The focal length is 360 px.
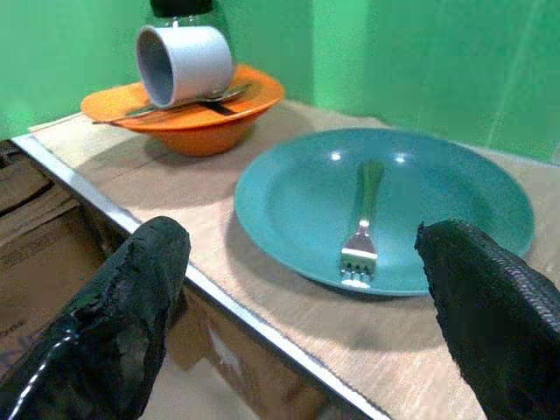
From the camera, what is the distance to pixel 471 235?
82 millimetres

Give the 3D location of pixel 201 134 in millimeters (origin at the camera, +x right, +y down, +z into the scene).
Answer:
(-79, -74, 359)

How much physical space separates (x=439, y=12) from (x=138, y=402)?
1.409 feet

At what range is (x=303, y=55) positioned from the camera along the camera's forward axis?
50.3 cm

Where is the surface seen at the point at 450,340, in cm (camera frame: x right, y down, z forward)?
(4.1, 3.2, 8.6)

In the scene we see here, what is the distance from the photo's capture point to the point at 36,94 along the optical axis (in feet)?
1.743

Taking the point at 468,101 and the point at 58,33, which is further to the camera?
the point at 58,33

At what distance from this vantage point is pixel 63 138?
50.9 cm

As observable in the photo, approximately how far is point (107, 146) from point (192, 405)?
653 millimetres

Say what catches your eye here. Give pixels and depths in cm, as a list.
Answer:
- teal plate [456,185]: 31.4 cm
- fork [362,216]: 29.4 cm

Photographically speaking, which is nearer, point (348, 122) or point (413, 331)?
point (413, 331)

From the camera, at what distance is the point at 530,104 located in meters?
0.352

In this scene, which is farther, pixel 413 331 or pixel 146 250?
pixel 413 331

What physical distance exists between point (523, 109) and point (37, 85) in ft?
2.083

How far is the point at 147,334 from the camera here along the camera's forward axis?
2.80 inches

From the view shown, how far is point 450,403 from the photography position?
7.23 inches

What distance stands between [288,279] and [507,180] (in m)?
0.198

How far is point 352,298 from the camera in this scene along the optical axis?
0.784ft
